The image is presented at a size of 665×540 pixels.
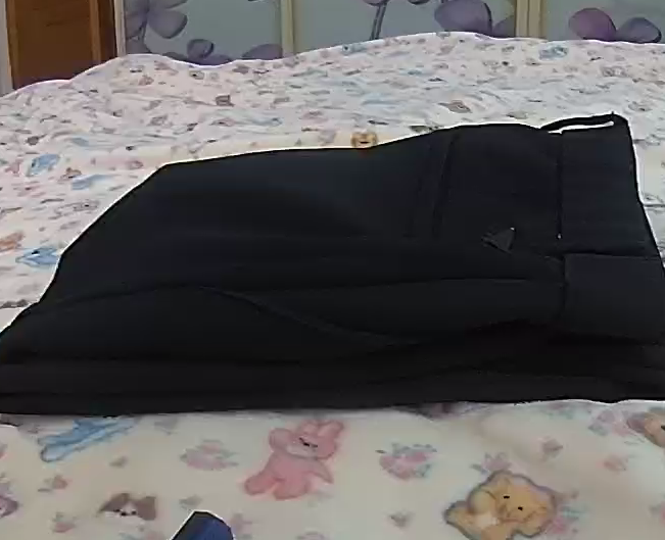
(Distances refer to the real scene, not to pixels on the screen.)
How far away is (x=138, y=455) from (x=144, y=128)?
2.187 ft

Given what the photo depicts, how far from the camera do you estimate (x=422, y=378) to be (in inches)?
9.33

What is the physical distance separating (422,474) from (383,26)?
2.207 m

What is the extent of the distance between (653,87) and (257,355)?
31.07 inches

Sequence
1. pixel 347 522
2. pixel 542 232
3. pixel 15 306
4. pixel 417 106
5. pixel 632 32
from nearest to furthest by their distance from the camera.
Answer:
pixel 347 522 < pixel 542 232 < pixel 15 306 < pixel 417 106 < pixel 632 32

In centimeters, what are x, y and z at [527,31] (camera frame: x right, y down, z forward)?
(65.2, -87.1, 207.6)

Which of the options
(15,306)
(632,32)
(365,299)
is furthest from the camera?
(632,32)

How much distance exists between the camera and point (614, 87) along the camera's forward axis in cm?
81.3

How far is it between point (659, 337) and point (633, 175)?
0.115 m

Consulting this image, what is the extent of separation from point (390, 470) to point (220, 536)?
0.107 metres

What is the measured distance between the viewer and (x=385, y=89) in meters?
0.957

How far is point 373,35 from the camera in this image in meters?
2.213

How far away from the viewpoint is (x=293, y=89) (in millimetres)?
1019

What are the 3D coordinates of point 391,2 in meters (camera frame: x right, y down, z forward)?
(0.169, -0.970, 2.149)

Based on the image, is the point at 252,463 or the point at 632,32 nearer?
the point at 252,463

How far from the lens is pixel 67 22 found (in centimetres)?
272.3

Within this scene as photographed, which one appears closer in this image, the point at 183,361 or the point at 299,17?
the point at 183,361

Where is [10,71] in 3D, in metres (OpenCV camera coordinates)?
(-1.890, -1.124, 3.143)

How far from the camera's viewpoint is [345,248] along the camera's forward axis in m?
0.275

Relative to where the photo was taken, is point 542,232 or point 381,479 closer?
point 381,479

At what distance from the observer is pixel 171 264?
0.294 meters

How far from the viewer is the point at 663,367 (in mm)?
222

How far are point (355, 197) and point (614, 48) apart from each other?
0.964m
